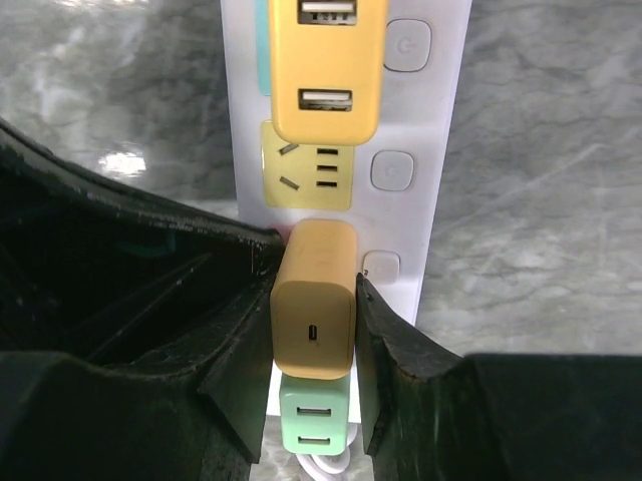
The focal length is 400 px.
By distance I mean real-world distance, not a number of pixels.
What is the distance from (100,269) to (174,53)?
0.100 m

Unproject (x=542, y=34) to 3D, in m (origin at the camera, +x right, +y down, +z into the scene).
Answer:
(0.080, -0.076, 0.146)

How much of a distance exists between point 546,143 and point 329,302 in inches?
4.61

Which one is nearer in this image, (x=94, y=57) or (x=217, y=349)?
(x=217, y=349)

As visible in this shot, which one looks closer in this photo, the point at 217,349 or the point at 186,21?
the point at 217,349

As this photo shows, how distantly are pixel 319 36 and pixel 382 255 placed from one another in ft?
0.285

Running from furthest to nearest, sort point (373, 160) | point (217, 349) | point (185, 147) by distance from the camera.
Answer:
point (185, 147), point (373, 160), point (217, 349)

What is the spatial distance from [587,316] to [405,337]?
168 mm

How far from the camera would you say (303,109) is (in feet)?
0.353

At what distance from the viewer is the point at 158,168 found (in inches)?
7.20

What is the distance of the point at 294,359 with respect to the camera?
134mm

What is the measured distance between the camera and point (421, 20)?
0.397 feet

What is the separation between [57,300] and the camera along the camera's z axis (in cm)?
9.5

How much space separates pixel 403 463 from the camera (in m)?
0.068

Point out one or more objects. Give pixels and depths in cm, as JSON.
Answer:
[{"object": "orange plug", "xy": [317, 266], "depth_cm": 12.7}, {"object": "yellow adapter", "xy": [326, 70], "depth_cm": 10.2}, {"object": "socket", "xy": [438, 110], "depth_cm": 13.2}]

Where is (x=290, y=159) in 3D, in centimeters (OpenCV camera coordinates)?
(-1.4, -2.9, 14.4)

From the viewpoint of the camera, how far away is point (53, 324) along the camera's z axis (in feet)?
0.303

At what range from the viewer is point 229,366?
0.270ft
